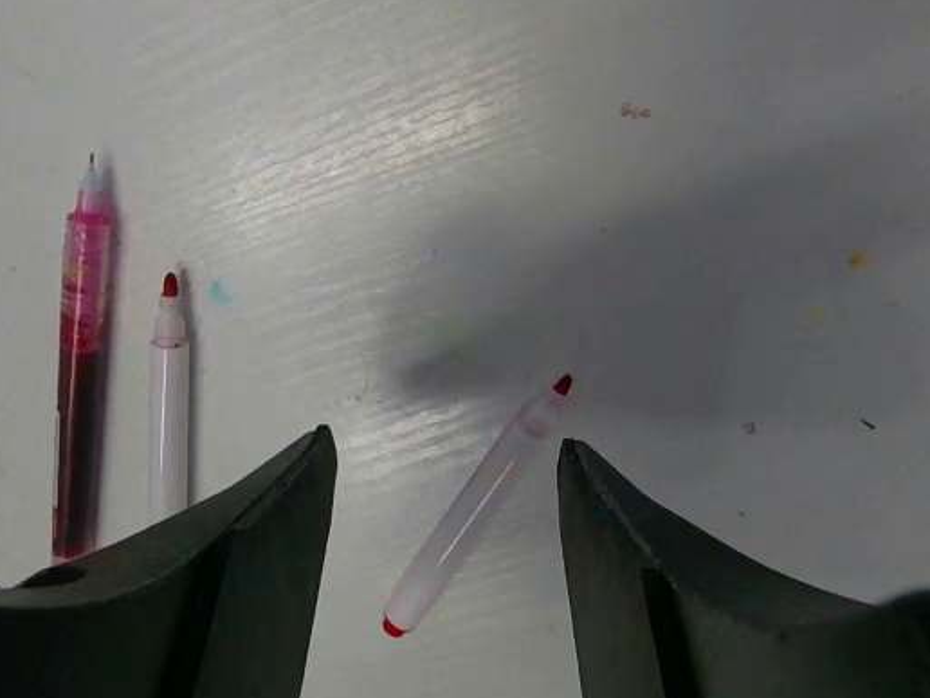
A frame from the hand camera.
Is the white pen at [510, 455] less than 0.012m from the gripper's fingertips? No.
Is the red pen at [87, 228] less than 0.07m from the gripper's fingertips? No.
